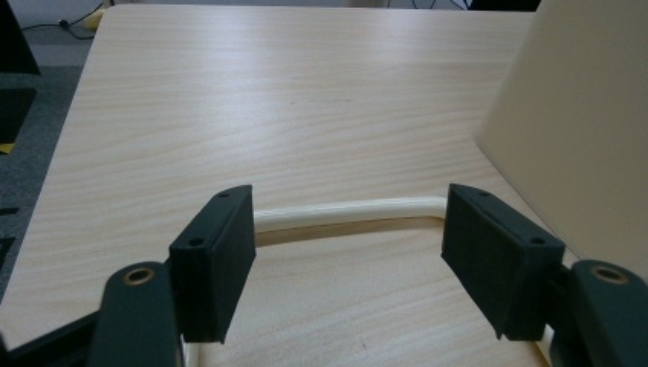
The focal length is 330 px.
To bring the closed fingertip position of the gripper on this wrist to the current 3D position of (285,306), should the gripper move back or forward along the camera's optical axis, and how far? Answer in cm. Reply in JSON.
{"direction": "forward", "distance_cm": 3.9}

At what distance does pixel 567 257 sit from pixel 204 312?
0.208 metres

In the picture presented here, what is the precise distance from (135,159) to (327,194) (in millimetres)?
120

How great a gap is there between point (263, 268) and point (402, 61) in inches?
10.41

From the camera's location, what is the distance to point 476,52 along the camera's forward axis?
1.236 feet

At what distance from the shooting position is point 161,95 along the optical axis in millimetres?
249

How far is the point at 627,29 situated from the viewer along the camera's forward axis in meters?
0.156

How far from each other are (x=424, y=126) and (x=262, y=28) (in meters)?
0.207

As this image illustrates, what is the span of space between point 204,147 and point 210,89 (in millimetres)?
69

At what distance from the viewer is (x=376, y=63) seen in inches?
12.93

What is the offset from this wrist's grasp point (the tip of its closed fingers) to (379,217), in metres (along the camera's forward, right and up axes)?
(0.080, 0.023, -0.012)

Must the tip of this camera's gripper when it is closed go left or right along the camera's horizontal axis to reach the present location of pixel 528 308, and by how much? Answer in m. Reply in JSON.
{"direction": "right", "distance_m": 0.035}

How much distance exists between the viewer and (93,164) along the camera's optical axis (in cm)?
19.6

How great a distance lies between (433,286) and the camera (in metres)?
0.169

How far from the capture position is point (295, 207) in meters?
0.193

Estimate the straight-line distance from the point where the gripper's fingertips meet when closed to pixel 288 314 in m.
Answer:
0.068

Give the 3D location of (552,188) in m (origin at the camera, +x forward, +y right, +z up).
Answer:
(0.201, 0.140, -0.003)

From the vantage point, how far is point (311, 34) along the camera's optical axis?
356 mm

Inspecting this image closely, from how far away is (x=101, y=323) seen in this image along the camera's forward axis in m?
0.053

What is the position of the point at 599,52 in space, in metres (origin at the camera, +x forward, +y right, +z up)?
(0.168, 0.141, 0.067)

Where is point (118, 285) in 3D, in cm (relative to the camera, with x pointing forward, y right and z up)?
(6.2, -3.9, -1.9)

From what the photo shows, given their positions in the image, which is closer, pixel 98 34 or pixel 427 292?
pixel 427 292

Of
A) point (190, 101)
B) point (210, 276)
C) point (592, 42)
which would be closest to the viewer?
point (210, 276)

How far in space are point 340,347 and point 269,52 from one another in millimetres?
268

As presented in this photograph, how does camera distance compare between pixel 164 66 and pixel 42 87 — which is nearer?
pixel 164 66

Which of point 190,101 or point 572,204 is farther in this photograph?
point 190,101

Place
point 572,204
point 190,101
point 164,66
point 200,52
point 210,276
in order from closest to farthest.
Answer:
1. point 210,276
2. point 572,204
3. point 190,101
4. point 164,66
5. point 200,52
